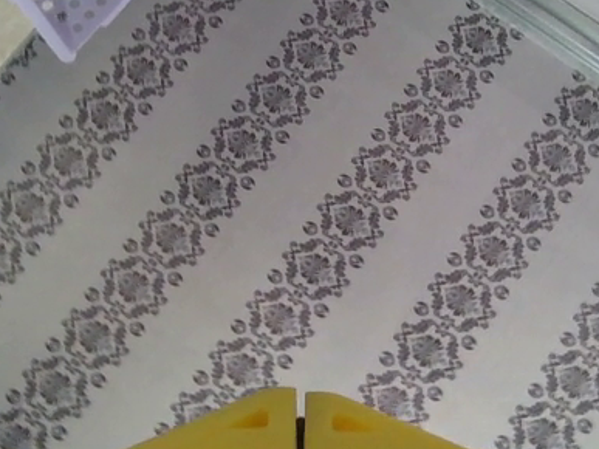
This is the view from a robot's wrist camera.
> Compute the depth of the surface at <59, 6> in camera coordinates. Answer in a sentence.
The surface at <59, 6> is at a depth of 18 in.
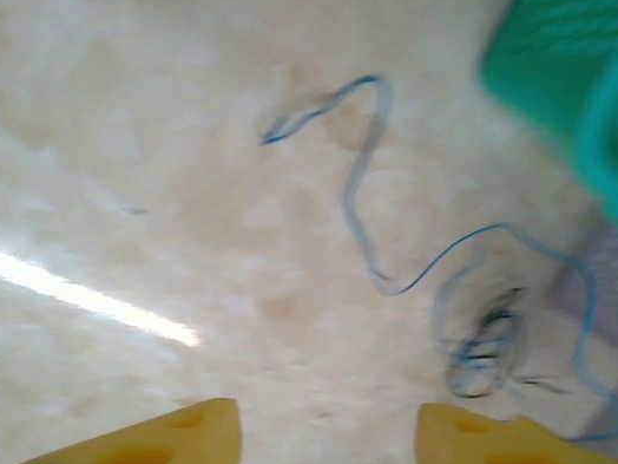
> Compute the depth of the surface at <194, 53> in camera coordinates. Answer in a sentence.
The surface at <194, 53> is at a depth of 8 in.
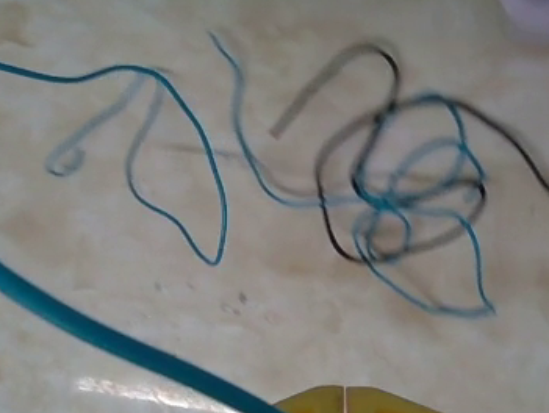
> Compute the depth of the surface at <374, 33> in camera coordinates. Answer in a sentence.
The surface at <374, 33> is at a depth of 12 in.
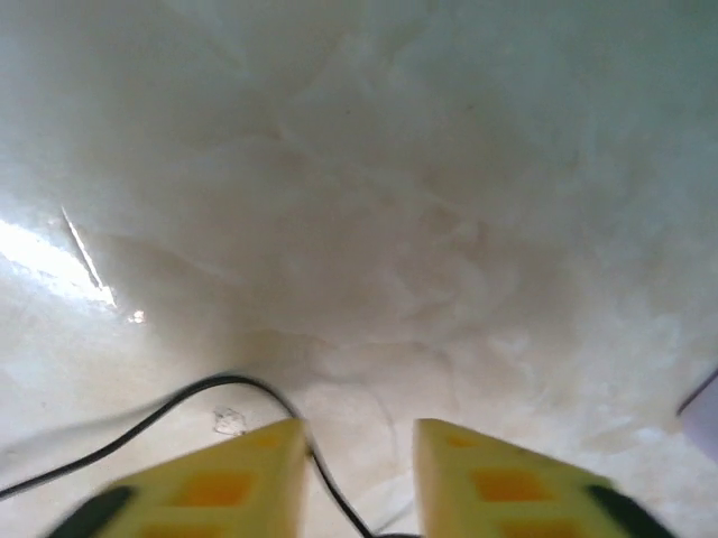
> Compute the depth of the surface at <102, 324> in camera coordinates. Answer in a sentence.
The surface at <102, 324> is at a depth of 3 in.
